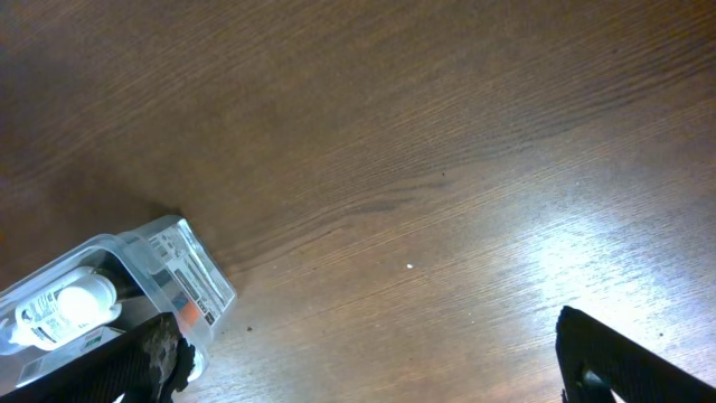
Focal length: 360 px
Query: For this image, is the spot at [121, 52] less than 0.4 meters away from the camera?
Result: Yes
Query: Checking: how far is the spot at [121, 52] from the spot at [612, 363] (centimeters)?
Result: 38.9 centimeters
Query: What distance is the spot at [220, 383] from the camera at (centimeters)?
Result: 40.6 centimeters
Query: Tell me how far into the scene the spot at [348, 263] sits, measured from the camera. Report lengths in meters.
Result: 0.351 meters
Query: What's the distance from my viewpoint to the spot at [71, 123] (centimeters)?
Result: 33.8 centimeters
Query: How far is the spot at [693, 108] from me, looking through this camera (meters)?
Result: 0.286 meters
